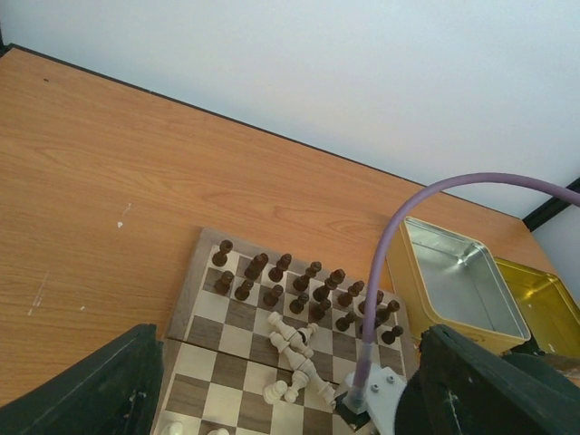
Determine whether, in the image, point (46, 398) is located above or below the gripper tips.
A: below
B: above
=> A
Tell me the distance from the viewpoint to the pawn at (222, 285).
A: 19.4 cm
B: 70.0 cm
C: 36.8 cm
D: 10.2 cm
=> C
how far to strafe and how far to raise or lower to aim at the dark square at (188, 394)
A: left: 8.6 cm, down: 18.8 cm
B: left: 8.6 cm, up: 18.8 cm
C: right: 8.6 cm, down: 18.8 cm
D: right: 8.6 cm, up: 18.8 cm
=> A
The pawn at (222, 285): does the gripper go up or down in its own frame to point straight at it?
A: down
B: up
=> A
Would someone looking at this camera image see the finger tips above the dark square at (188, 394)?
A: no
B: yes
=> B
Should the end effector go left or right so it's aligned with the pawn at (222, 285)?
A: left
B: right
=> A
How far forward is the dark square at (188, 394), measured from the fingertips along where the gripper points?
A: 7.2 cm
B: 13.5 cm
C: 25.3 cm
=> B
